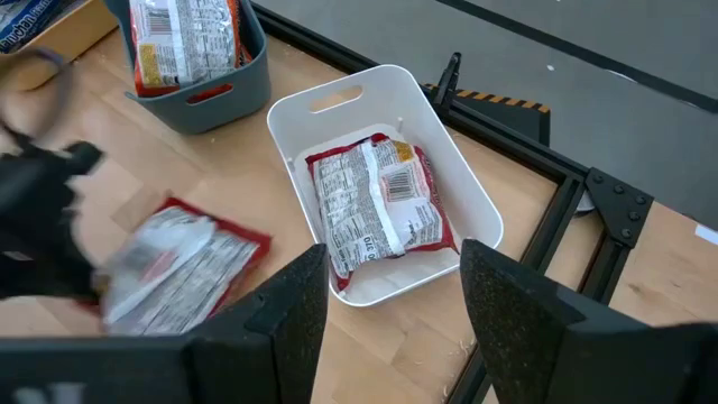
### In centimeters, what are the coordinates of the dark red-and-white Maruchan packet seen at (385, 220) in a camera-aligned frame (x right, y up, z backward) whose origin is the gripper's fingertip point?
(1.3, 0.2, -20.0)

